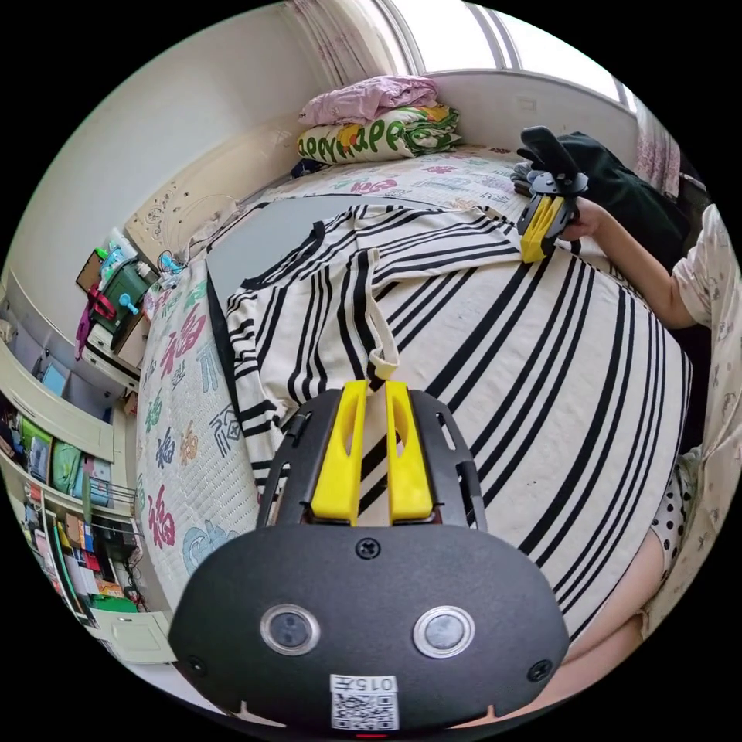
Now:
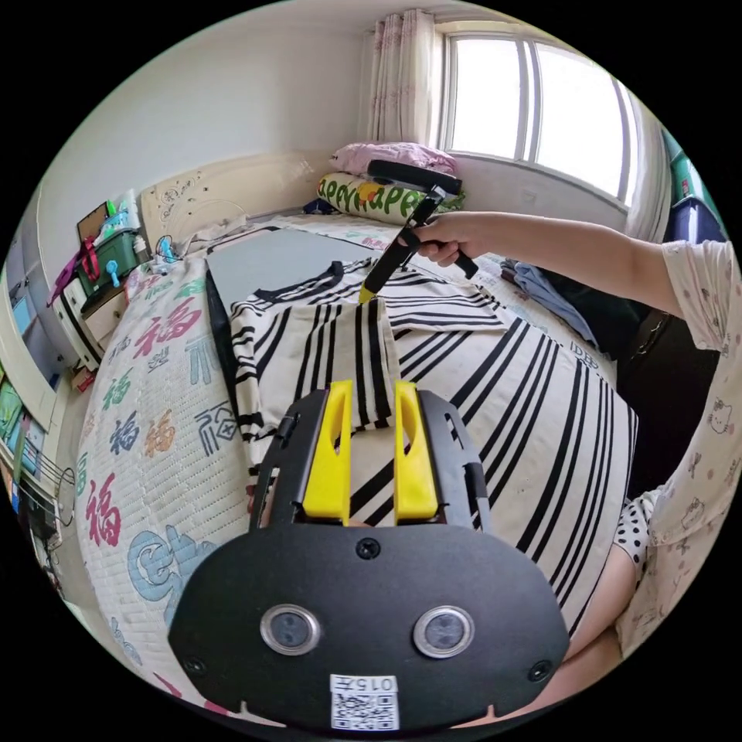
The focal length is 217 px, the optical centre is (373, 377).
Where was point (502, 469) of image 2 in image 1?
[510, 452]
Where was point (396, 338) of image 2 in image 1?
[379, 297]
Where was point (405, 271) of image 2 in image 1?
[390, 211]
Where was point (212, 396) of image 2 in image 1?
[220, 400]
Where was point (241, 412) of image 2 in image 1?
[242, 408]
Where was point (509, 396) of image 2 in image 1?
[527, 350]
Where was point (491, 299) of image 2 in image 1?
[502, 220]
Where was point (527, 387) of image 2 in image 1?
[553, 335]
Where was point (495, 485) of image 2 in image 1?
[496, 476]
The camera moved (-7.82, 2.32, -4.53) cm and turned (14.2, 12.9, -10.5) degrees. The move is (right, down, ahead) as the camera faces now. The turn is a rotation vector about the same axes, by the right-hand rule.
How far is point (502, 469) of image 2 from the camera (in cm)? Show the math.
Same point in image 1: (510, 452)
Lens distortion: too large to triangulate
Depth ≈ 20.3 cm
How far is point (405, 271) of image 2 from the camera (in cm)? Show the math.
Same point in image 1: (390, 211)
Lens distortion: too large to triangulate
Depth ≈ 48.9 cm
